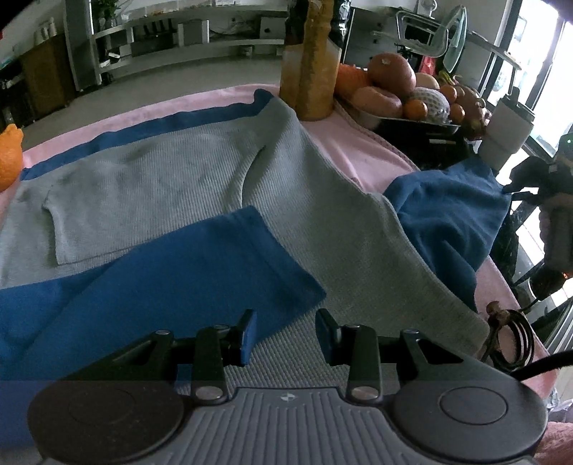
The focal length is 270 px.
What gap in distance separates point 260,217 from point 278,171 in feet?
0.229

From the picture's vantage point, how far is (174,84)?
135.4cm

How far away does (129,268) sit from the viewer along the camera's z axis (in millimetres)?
189

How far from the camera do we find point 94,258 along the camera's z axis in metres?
0.194

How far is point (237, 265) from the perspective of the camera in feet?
0.673

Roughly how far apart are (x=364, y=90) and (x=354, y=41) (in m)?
1.912

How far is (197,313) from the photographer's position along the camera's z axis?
0.585 ft

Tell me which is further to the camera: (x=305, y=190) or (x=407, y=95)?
(x=407, y=95)

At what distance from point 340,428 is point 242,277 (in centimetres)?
16.0

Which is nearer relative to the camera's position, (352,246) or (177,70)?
(352,246)

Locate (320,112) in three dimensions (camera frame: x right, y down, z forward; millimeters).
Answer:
(47, -210, 361)

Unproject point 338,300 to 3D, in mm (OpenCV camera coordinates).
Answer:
(37, 37, 197)

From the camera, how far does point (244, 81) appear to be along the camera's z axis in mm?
1404

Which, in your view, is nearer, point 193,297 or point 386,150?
point 193,297

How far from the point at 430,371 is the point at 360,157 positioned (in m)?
0.308

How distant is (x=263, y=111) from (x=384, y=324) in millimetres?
314

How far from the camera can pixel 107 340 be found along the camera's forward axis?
0.155 meters

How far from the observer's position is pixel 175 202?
24.0cm

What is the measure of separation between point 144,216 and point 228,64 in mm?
1985

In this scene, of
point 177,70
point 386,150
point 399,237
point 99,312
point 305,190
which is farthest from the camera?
point 177,70

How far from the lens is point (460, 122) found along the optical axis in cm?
37.8

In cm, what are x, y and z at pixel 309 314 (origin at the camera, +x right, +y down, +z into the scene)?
(1.4, 4.6, 19.0)

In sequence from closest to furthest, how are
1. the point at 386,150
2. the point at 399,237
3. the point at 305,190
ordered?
the point at 399,237, the point at 305,190, the point at 386,150
